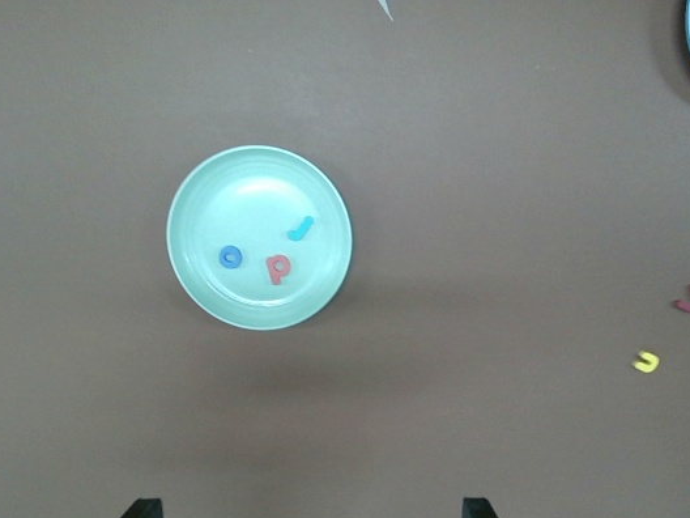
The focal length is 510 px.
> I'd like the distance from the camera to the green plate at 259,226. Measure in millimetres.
560
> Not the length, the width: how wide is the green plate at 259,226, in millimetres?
195
